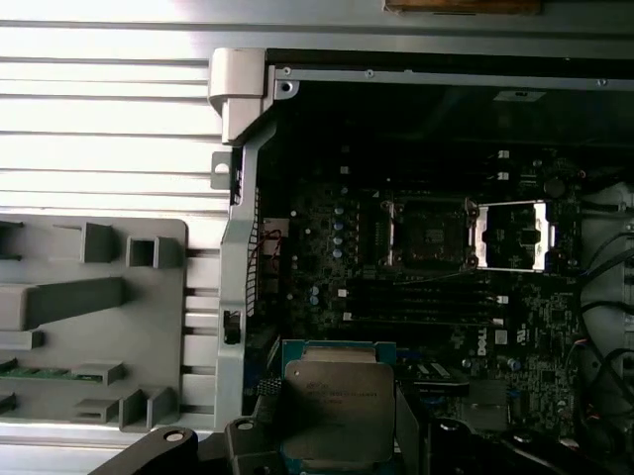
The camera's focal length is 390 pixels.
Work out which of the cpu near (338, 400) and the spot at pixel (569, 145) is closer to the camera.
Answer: cpu near (338, 400)
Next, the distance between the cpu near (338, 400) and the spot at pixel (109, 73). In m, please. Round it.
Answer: 0.42
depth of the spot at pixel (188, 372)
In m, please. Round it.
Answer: 0.40
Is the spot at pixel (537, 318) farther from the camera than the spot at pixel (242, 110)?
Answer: Yes
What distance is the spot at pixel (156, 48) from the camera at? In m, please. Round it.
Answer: 0.41
